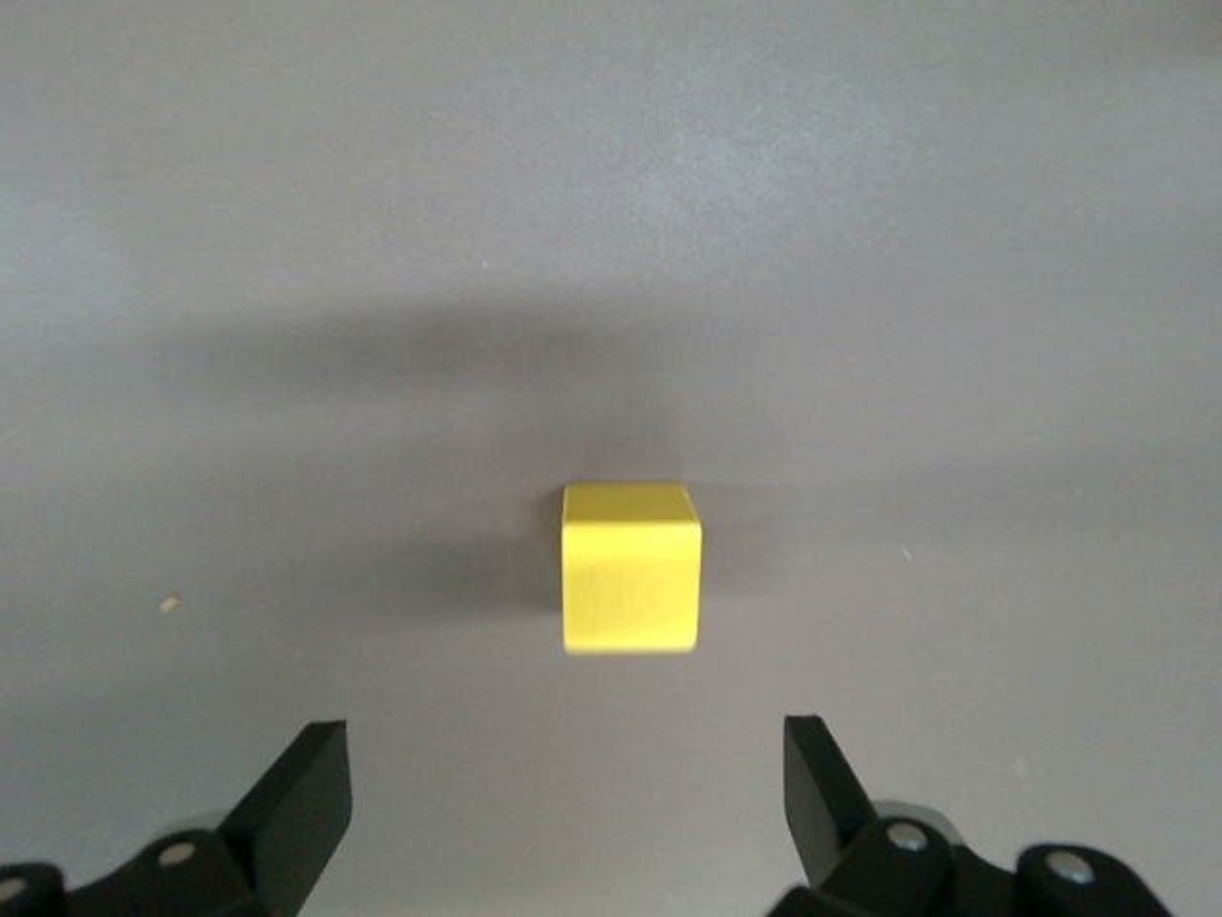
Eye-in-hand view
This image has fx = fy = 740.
Query: How much is the width of the yellow block? Roughly is fine. Tell me briefly.
Result: Around 46 millimeters across.
Query: Estimate how far from the lens the yellow block is. Roughly is fine. Tell me briefly.
Result: Around 249 millimeters.
